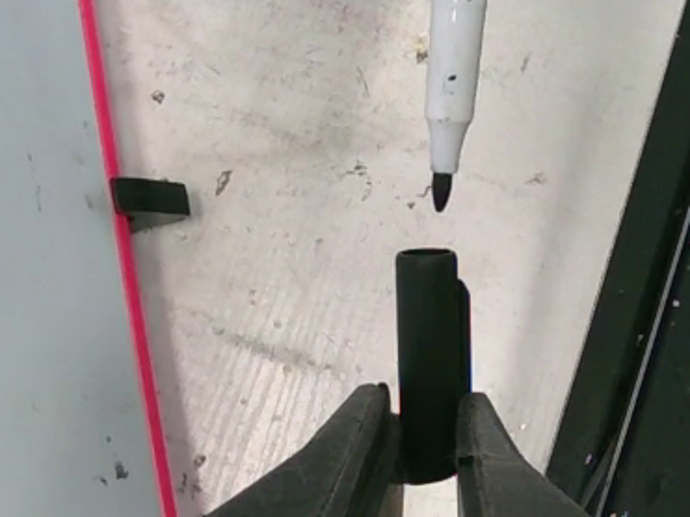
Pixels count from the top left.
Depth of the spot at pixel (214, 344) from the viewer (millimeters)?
321
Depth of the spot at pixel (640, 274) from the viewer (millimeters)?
312
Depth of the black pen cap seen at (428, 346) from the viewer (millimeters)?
139
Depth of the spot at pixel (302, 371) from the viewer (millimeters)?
316
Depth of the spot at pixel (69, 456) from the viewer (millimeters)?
266
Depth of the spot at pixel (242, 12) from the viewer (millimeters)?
348
